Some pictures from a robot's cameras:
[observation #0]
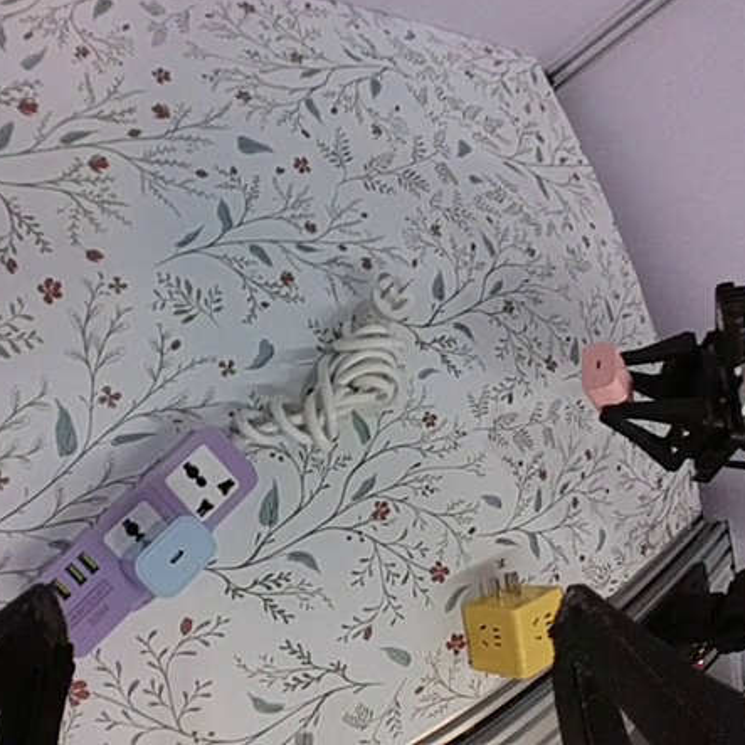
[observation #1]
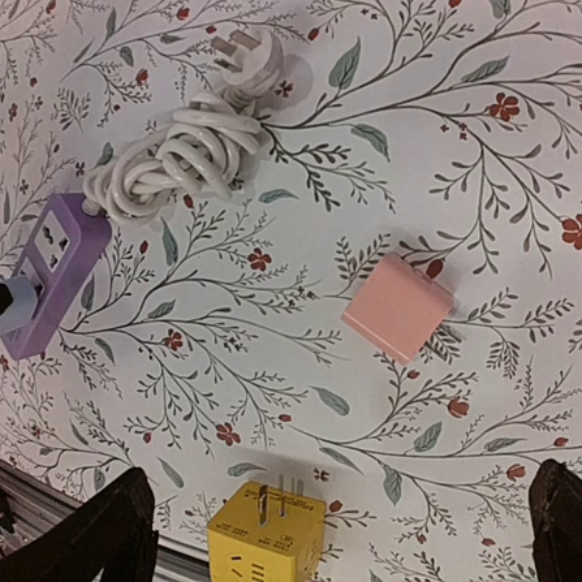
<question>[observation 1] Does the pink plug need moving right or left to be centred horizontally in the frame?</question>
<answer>left</answer>
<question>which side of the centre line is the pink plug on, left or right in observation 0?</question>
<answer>right</answer>
